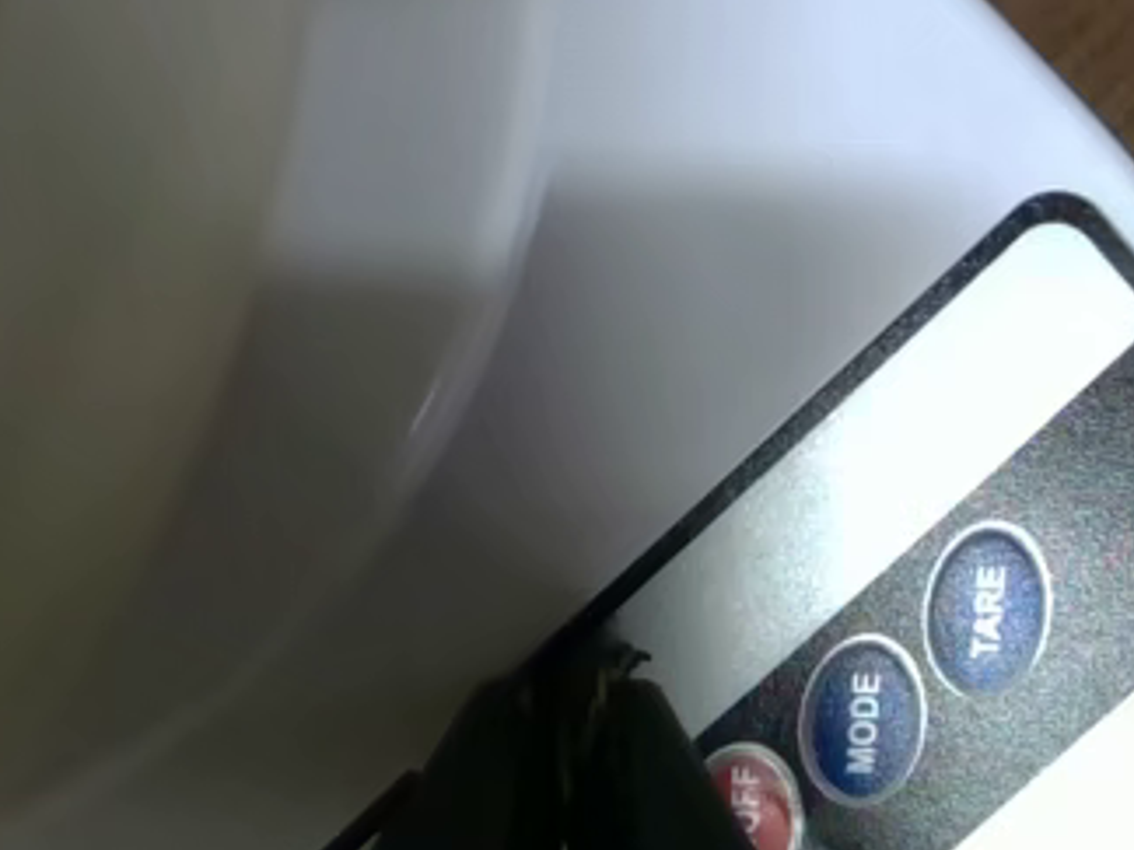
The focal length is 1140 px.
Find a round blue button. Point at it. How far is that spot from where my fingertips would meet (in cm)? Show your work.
Where the fingertips would meet: at (561, 750), depth: about 9.5 cm
Round blue button: at (862, 718), depth: about 9.8 cm
Forward = object depth - fingertip depth = 9.8 - 9.5 = 0.3 cm
Right of the fingertips: about 2.6 cm
Down from the fingertips: about -0.2 cm
Distance = sqrt(forward^2 + right^2 + down^2) = sqrt(0.3^2 + 2.6^2 + (-0.2)^2) = 2.6 cm
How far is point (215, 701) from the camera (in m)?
0.10
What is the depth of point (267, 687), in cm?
9.6
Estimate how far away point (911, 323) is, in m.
0.09
